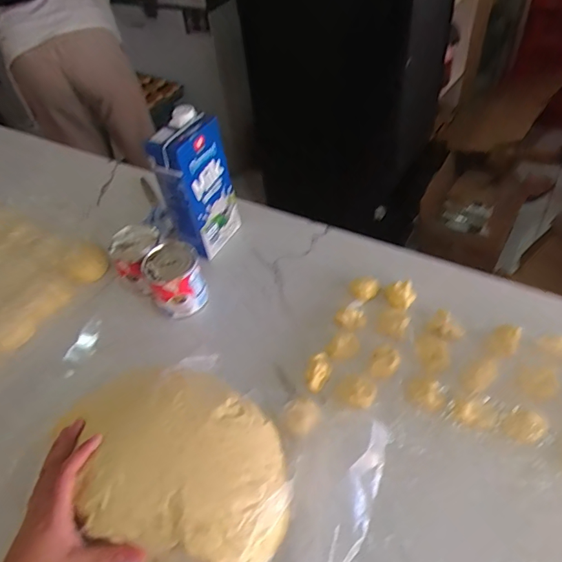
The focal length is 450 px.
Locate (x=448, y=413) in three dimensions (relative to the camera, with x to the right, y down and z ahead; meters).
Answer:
(0.180, 0.143, 0.479)

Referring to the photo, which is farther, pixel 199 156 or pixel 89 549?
pixel 199 156

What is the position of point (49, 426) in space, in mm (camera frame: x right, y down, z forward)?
(-275, 173, 529)

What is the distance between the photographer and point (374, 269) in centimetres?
63.5

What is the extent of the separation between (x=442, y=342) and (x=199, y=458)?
0.312 m

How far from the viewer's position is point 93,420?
18.56 inches

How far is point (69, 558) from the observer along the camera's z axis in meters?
0.403

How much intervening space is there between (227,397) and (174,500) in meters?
0.112

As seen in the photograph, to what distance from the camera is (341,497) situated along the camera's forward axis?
0.422m

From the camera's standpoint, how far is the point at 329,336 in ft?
1.886

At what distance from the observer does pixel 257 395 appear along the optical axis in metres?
0.513

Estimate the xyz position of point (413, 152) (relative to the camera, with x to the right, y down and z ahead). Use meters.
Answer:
(0.471, -0.457, 1.588)

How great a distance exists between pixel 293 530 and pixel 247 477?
6.5 cm

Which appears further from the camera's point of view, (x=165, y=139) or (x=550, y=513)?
(x=165, y=139)

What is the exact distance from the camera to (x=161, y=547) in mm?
396

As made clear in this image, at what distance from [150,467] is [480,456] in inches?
12.86

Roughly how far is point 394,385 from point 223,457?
20.7 cm

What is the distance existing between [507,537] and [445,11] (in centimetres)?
137.7

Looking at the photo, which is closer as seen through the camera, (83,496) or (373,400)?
(83,496)

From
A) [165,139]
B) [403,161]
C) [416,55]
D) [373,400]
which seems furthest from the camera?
[403,161]

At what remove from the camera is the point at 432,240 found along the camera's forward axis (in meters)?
1.639

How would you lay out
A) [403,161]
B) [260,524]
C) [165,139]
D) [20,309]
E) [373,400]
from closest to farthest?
[260,524], [373,400], [165,139], [20,309], [403,161]

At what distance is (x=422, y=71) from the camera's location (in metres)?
1.317
